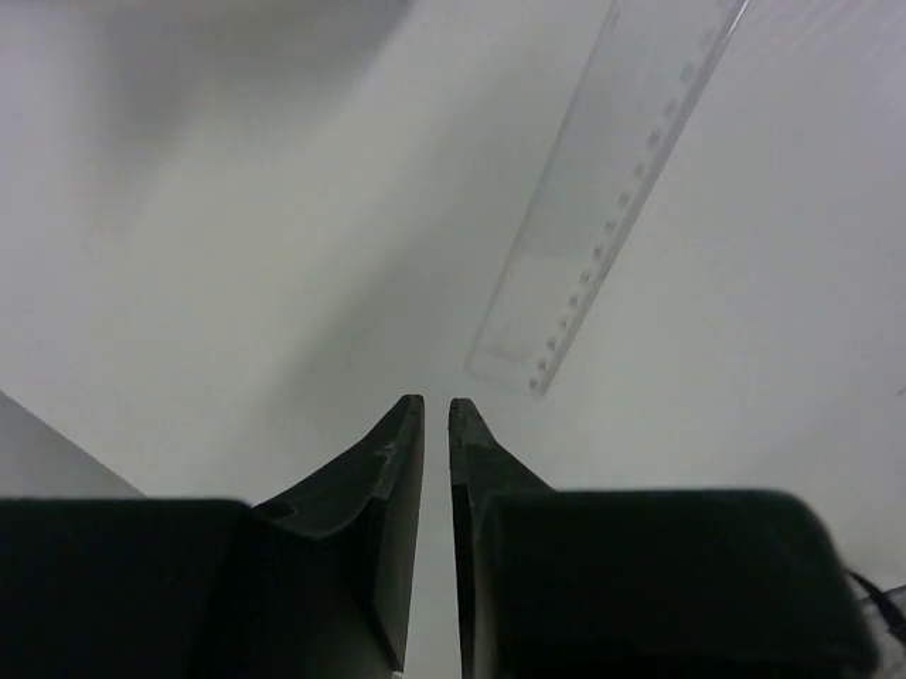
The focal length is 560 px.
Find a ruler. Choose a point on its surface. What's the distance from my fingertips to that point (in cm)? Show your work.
Where the fingertips would meet: at (435, 407), depth ≈ 14.9 cm
Ruler: at (658, 48), depth ≈ 15.3 cm
Ahead = object depth − fingertip depth = 15.3 − 14.9 = 0.4 cm
Right of the fingertips ≈ 6.2 cm
Down from the fingertips ≈ -10.0 cm
Distance = √(ahead² + right² + down²) = √(0.4² + 6.2² + (-10.0)²) = 11.8 cm
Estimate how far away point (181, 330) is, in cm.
24.9
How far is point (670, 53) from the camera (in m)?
0.15
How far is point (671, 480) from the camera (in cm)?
22.8
